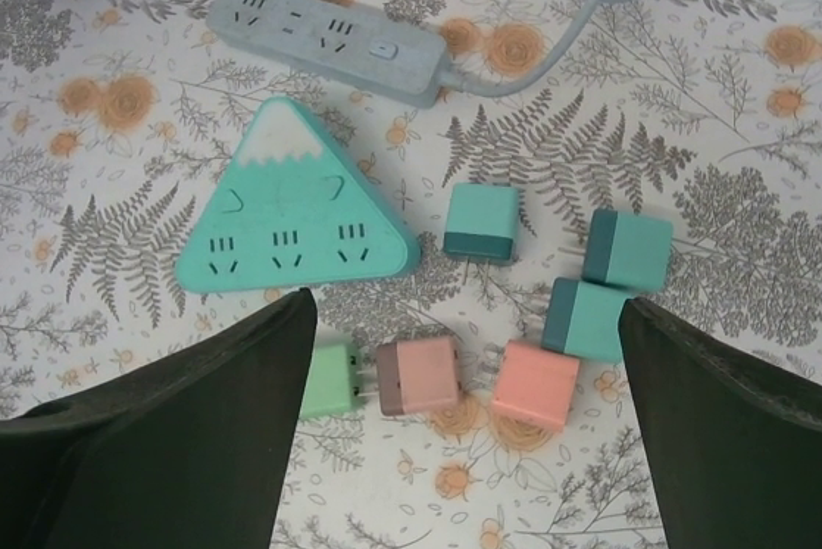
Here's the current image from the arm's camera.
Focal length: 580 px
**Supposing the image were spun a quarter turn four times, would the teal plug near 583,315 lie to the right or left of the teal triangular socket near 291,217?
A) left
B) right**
B) right

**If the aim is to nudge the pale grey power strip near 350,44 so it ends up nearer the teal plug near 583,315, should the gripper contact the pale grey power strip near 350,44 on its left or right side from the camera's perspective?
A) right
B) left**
B) left

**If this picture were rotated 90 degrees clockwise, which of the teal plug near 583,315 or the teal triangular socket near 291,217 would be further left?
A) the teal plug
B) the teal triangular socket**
A) the teal plug

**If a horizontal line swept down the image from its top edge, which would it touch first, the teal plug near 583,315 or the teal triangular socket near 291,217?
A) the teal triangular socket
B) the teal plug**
A) the teal triangular socket

